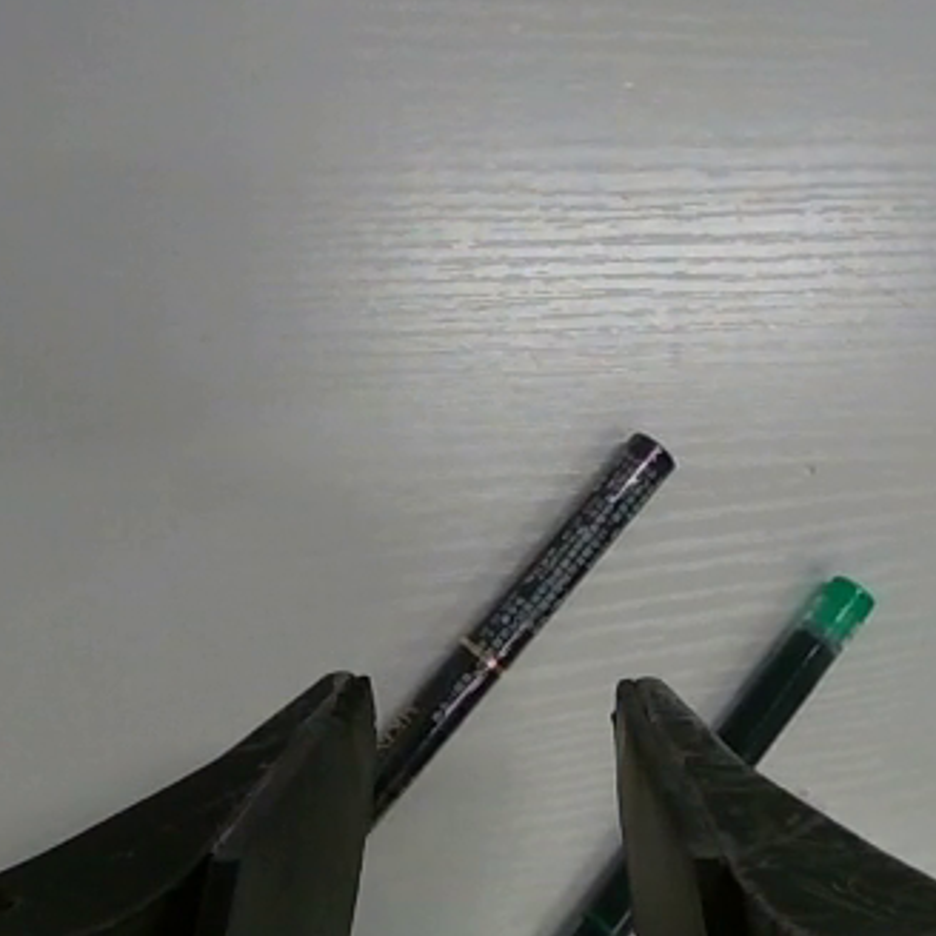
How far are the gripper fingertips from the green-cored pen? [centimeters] Looks like 7.5 centimeters.
